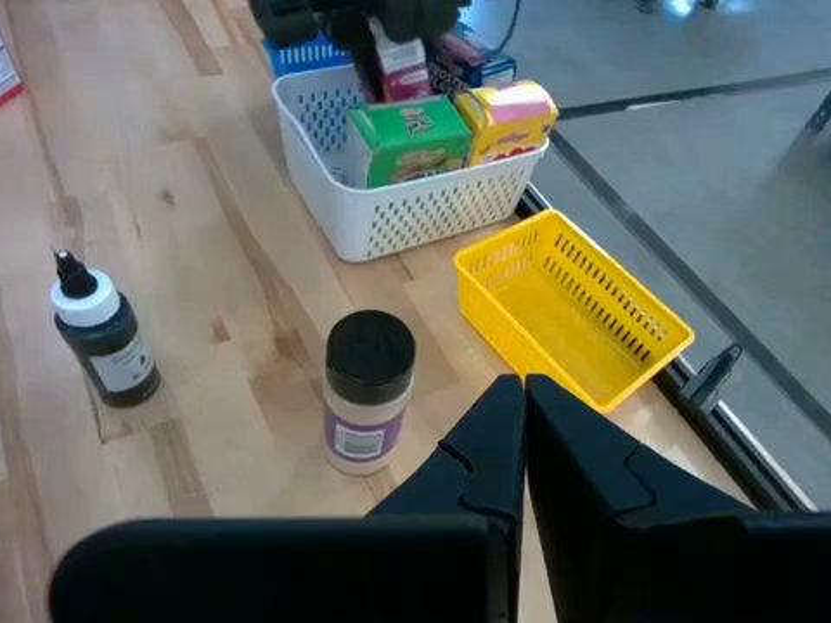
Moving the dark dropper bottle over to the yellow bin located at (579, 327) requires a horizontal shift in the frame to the right.
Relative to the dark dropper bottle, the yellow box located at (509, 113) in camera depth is farther.
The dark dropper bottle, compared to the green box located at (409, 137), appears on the left side in the image.
